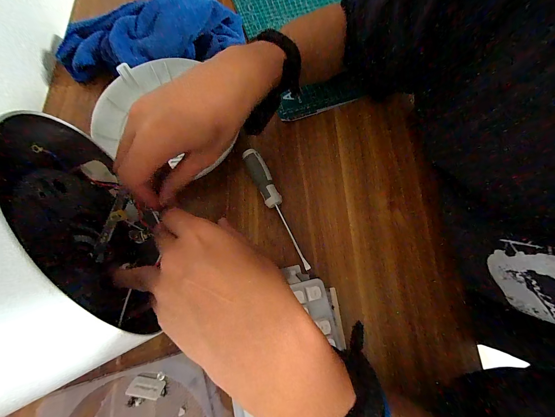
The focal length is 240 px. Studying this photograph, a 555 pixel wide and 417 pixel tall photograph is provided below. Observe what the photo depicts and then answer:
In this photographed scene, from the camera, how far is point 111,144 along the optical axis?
357 millimetres

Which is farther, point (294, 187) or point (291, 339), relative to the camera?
point (294, 187)

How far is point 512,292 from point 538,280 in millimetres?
34

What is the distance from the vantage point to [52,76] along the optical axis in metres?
0.413

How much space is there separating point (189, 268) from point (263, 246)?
0.176 meters

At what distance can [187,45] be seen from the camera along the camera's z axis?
0.384 metres

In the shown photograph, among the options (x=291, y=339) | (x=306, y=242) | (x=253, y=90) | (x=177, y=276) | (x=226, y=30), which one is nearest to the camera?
(x=291, y=339)

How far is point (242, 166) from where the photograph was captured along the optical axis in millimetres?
338

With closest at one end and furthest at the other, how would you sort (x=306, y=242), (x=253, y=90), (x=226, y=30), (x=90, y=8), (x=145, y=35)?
1. (x=253, y=90)
2. (x=306, y=242)
3. (x=145, y=35)
4. (x=226, y=30)
5. (x=90, y=8)

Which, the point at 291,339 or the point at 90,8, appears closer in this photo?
the point at 291,339

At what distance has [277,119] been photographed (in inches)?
14.79

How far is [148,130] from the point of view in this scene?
0.568 ft

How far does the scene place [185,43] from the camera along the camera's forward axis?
380 millimetres

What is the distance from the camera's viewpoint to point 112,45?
371mm

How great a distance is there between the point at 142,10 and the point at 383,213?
1.464 feet

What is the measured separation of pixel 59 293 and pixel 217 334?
9.0 cm

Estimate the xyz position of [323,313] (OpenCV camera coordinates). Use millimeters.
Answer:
(54, 123, 279)

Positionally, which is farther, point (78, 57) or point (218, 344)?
point (78, 57)

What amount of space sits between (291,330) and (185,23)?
439 mm

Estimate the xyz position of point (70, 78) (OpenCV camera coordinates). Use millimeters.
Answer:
(-358, -223, 413)

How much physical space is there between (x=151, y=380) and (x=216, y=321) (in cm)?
22.7

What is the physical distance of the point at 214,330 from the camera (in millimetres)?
127

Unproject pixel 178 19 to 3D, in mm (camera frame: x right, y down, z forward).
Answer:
(-145, -277, 352)
